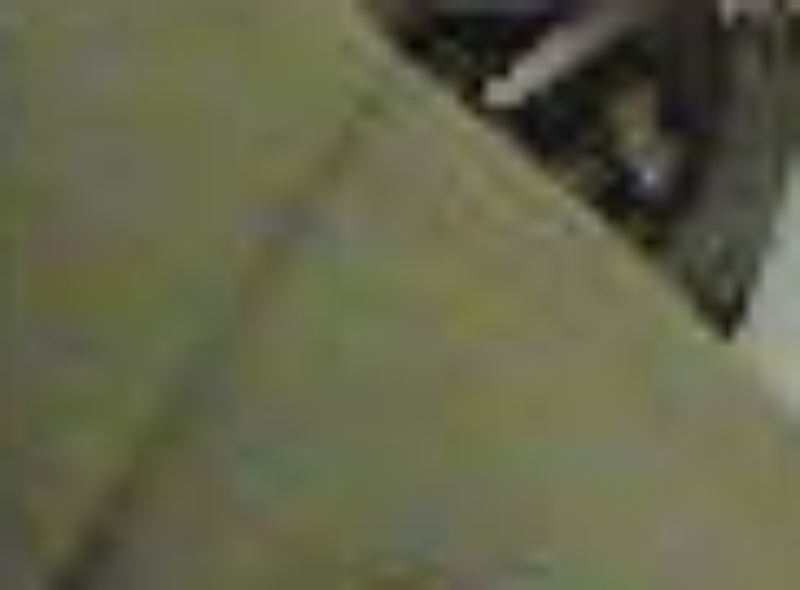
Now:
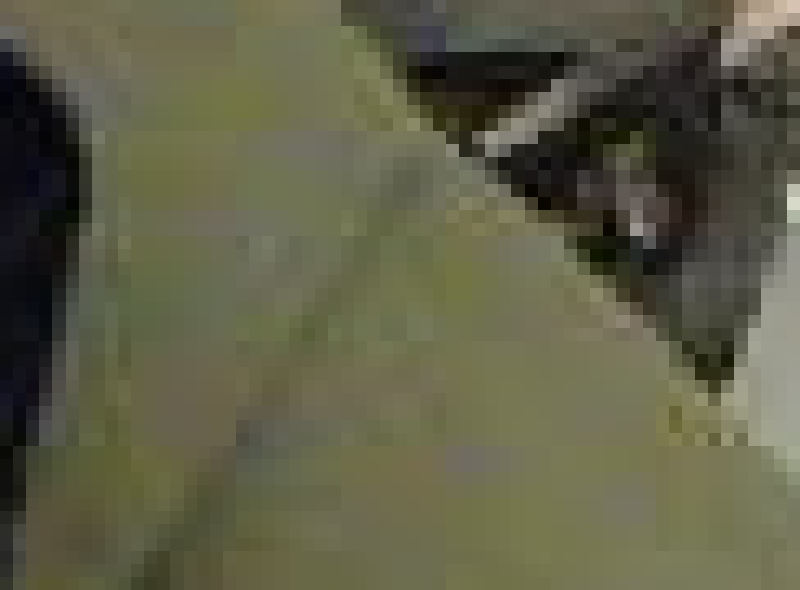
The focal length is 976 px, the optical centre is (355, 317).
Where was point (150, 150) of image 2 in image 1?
[77, 91]
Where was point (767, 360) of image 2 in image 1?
[781, 300]
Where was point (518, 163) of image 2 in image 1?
[525, 112]
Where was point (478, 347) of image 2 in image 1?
[448, 283]
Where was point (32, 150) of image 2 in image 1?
out of view
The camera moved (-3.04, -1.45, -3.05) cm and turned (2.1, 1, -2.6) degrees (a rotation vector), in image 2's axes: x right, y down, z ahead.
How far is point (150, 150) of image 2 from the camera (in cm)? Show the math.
In image 1: (77, 91)
Lens distortion: too large to triangulate
Depth by eye: about 50.0 cm
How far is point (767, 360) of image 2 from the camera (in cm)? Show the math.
In image 1: (781, 300)
Lens distortion: too large to triangulate
Depth by eye: about 404.1 cm
